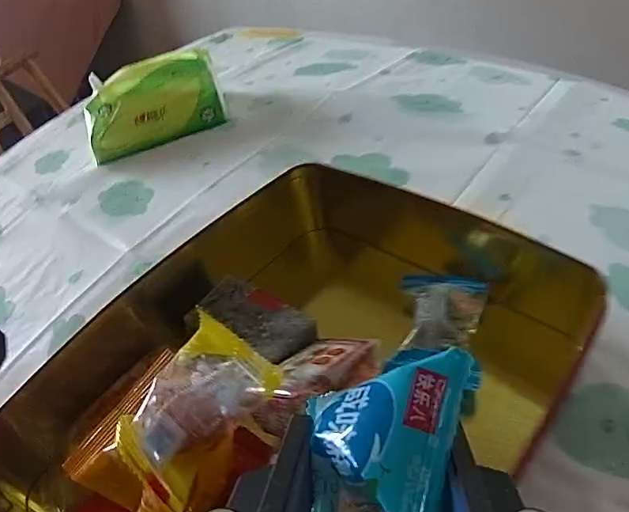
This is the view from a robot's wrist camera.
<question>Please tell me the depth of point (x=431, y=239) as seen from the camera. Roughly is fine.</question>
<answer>Approx. 9 inches.</answer>
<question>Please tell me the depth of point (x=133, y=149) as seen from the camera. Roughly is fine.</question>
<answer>Approx. 17 inches.</answer>
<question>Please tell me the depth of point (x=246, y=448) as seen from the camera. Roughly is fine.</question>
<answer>Approx. 6 inches.</answer>
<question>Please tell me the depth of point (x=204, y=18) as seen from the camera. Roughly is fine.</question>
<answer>Approx. 68 inches.</answer>
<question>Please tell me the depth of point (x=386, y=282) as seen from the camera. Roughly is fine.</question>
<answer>Approx. 10 inches.</answer>
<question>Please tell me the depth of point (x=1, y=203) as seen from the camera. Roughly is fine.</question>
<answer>Approx. 17 inches.</answer>
